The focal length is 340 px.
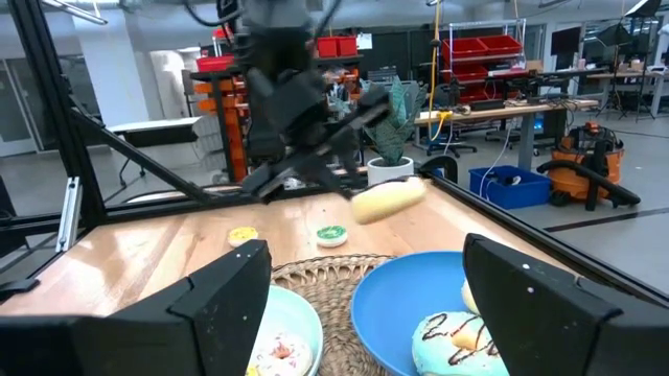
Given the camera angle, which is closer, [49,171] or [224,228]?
[224,228]

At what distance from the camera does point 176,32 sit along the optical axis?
4.35 meters

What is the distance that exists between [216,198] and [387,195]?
51.0 cm

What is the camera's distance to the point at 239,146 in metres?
2.52

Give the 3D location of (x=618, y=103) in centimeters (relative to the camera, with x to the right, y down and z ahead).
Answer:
(372.1, -114.2, 442.5)

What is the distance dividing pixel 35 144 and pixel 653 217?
6049 millimetres

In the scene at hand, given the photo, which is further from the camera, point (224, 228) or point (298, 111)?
point (224, 228)

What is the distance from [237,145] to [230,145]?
0.176 feet

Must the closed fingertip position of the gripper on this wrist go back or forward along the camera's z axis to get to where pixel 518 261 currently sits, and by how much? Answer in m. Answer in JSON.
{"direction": "back", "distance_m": 0.026}

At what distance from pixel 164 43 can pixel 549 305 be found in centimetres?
521.5

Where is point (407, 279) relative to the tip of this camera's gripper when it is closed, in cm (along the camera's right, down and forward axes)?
(6.8, 8.1, 27.0)

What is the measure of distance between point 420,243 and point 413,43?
403.0cm

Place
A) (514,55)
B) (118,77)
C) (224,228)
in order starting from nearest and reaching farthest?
1. (224,228)
2. (514,55)
3. (118,77)

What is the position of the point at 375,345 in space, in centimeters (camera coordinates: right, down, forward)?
(3.4, 13.4, 29.2)

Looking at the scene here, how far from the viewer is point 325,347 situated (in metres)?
0.31

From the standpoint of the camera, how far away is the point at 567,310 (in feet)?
0.21

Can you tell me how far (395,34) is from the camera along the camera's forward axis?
394.5 centimetres

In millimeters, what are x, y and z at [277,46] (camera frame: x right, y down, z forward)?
(-56, -136, 319)

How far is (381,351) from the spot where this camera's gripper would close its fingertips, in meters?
0.22

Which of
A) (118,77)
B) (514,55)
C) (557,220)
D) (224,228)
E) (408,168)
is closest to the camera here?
(224,228)

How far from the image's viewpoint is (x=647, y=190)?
2719mm

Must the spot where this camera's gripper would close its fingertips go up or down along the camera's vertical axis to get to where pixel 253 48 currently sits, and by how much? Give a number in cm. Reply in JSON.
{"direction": "up", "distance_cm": 15.6}

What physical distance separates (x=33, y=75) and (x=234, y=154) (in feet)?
6.40

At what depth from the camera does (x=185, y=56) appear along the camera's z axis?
14.521 ft

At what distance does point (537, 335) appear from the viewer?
0.07m

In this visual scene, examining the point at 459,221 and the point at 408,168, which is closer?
the point at 459,221

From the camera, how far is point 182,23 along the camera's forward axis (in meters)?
4.34
